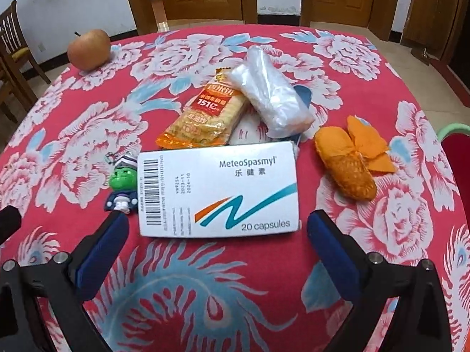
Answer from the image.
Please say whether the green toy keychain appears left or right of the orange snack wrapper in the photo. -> Left.
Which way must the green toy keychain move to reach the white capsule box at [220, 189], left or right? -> Right.
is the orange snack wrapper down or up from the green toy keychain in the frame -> Up.
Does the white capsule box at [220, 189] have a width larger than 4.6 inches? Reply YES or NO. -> NO.
